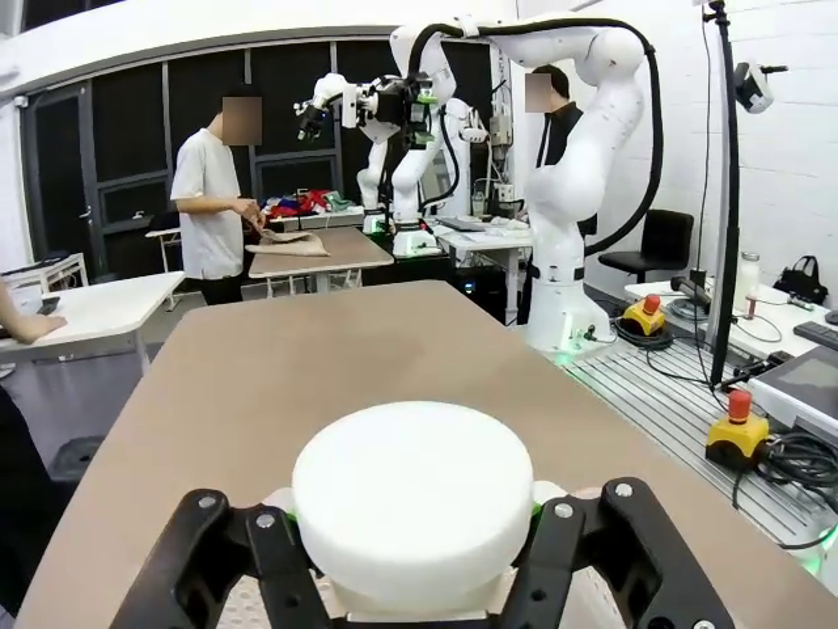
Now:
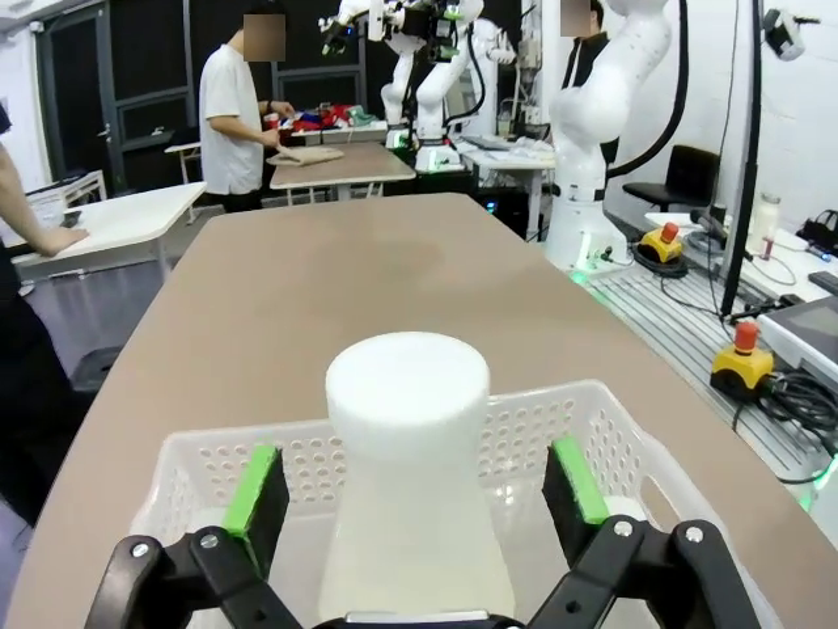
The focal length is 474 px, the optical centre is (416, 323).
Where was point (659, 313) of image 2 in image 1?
[647, 389]
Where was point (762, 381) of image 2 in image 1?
[759, 448]
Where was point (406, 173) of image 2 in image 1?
[384, 259]
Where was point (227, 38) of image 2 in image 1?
[207, 122]
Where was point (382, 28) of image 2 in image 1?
[356, 114]
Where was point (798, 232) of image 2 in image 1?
[776, 283]
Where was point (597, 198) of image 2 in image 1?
[577, 277]
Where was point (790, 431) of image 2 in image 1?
[791, 493]
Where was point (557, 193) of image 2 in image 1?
[536, 274]
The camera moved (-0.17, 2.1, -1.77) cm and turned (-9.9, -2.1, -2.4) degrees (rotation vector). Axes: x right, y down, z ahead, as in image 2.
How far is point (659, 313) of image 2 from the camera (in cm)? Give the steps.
Match in image 1: (647, 389)
Lens distortion: too large to triangulate
Depth by eye ≈ 84.1 cm
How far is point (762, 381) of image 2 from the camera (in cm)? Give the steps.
Match in image 1: (759, 448)
Lens distortion: too large to triangulate
Depth by eye ≈ 56.3 cm
